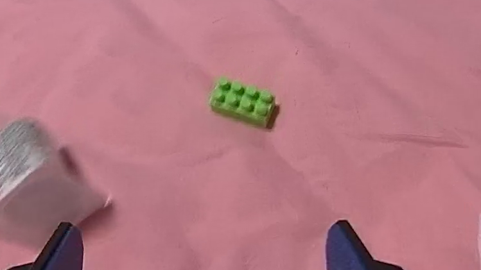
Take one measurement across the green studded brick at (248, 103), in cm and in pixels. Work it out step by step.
Real size ≈ 4.5 cm
Endpoints: (212, 92), (273, 112)
Apparent size = √((273 - 212)² + (112 - 92)²) = 64 px
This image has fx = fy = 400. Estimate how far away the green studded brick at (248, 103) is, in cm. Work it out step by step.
Depth = focal length × real size / apparent size = 400 × 4.5 / 64 = 28.1 cm
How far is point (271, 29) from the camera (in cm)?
32.7
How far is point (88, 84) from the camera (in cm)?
31.1
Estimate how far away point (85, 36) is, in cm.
34.9
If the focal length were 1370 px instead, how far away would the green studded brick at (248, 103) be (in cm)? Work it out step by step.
Depth = focal length × real size / apparent size = 1370 × 4.5 / 64 = 96.3 cm
